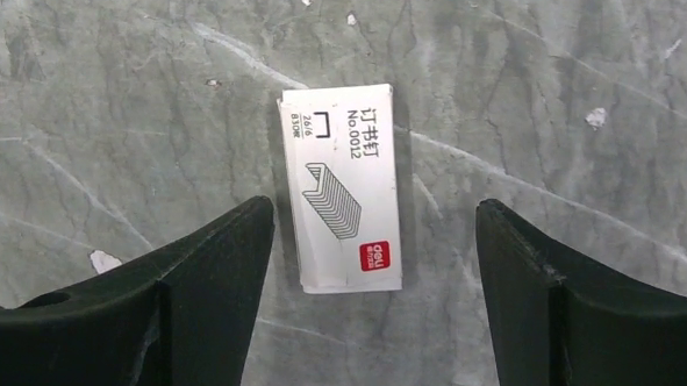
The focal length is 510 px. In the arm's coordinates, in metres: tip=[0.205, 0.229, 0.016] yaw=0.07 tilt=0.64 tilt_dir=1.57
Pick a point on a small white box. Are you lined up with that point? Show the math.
Small white box: at (337, 120)
Where the gripper would land, going straight down: (373, 210)
Gap right in the image ≈ -0.010 m
Gap up in the image ≈ 0.029 m
Image right, in the arm's axes = (cos(yaw), sin(yaw)) = (cos(0.07), sin(0.07)) = (0.998, 0.070)
Image up, in the arm's axes = (-sin(yaw), cos(yaw)) = (-0.070, 0.998)
Move = gap right * image right + gap up * image up = -0.010 * (0.998, 0.070) + 0.029 * (-0.070, 0.998) = (-0.012, 0.028) m
New position = tip + move = (0.205, 0.229) + (-0.012, 0.028) = (0.193, 0.257) m
Length of the move = sqrt((-0.012)^2 + 0.028^2) = 0.030 m
Lined up (within 0.02 m)? 0.030 >= 0.02, so no
